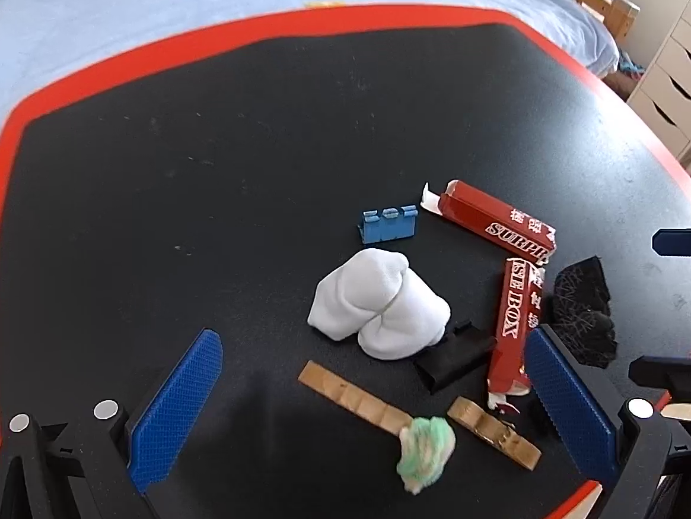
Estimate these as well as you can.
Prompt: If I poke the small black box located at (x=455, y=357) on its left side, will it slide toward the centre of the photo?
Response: no

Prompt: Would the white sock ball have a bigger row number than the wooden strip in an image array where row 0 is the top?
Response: no

